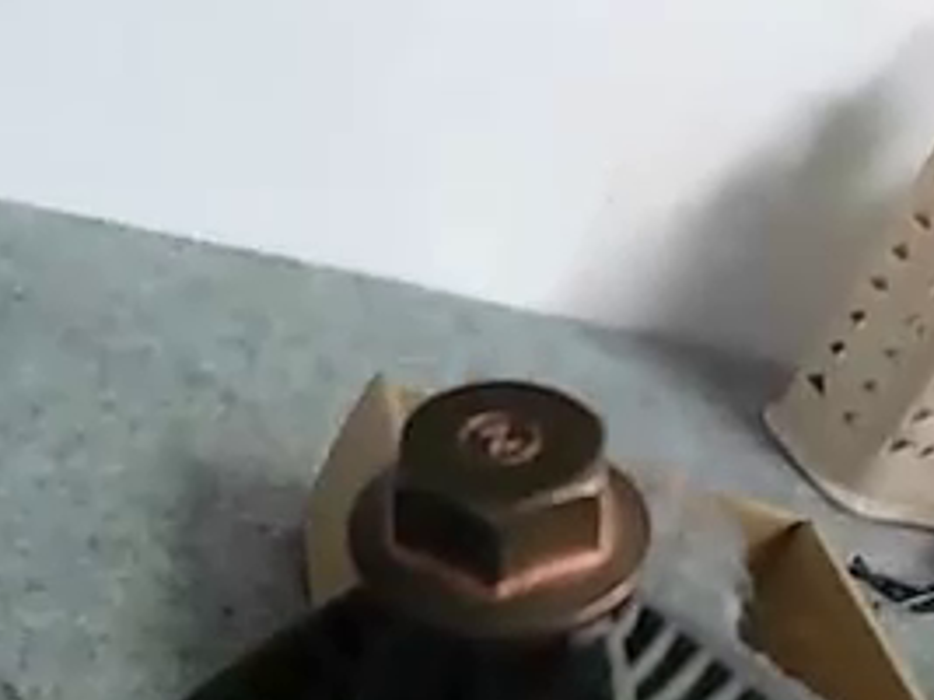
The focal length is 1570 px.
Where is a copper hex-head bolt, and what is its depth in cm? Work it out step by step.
Pixel: (501, 530)
Opposite edges: (498, 383), (498, 635)
Apparent size = 635 − 383 = 252 px
Actual size ≈ 1.9 cm
Distance from the camera = focal length × actual size ÷ apparent size = 1570 × 1.9 ÷ 252 = 11.8 cm
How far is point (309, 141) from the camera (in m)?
0.548
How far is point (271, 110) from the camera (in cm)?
53.3
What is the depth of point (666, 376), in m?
0.662
